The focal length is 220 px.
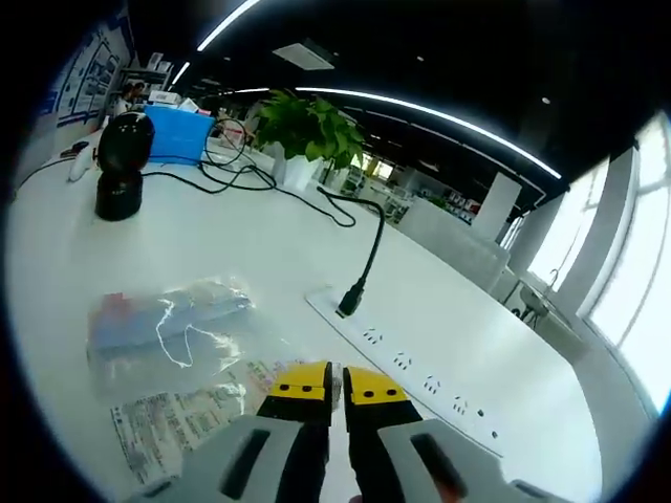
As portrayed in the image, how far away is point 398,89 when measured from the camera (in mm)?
2960

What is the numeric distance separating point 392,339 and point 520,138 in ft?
12.460

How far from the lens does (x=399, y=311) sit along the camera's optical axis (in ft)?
0.975

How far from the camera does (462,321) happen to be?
0.359 meters

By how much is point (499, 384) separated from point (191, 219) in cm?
50.1

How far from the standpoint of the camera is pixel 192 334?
0.388 ft

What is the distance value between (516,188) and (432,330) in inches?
200.47

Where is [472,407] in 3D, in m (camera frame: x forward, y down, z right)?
(0.175, 0.163, 0.136)

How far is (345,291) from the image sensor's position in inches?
11.14

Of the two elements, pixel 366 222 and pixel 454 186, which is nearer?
pixel 366 222

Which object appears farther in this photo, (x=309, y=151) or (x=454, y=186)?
(x=454, y=186)

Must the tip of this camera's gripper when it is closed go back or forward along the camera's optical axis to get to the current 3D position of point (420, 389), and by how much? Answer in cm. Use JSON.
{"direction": "forward", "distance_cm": 5.4}

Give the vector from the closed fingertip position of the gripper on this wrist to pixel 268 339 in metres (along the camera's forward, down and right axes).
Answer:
(0.038, 0.010, -0.076)

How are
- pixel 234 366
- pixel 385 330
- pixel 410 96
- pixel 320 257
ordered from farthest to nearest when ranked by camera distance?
pixel 410 96, pixel 320 257, pixel 385 330, pixel 234 366

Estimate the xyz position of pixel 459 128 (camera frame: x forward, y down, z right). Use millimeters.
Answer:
(3249, -2432, 2075)

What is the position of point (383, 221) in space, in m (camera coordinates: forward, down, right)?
(0.240, -0.041, 0.038)

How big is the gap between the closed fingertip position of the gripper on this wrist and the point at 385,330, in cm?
12.5

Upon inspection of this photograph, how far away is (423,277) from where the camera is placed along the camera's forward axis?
46.9 cm

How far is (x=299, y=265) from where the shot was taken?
29.0cm

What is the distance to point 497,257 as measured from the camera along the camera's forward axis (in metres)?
0.688

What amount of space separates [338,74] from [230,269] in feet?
15.117

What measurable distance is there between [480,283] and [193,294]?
2.679ft

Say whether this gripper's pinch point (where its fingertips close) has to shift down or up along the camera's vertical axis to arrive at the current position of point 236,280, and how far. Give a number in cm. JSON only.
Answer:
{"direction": "up", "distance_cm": 3.3}

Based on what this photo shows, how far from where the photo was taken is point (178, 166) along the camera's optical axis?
1.379ft

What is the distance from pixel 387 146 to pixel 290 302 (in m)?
5.300

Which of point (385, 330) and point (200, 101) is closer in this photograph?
point (385, 330)

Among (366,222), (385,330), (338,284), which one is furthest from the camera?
(366,222)
